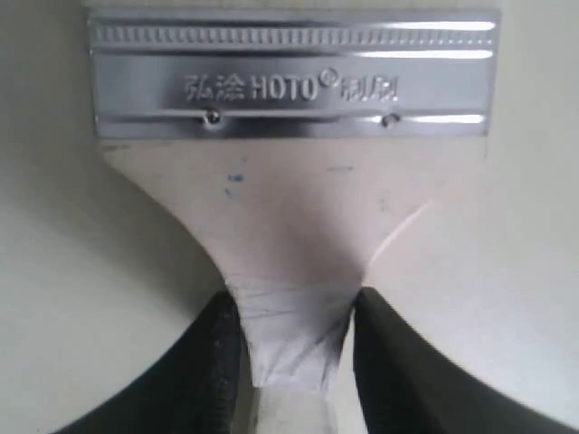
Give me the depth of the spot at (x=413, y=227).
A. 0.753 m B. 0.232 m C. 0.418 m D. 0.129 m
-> D
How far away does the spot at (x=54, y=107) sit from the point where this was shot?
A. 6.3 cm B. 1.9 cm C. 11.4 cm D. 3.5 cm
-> C
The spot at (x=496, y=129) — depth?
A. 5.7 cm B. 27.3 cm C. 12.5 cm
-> C
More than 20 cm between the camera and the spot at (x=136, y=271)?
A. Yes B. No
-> B
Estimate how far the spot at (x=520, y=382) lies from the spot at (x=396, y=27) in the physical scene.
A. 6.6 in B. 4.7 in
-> B
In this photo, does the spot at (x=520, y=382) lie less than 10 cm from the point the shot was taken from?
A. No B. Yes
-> A
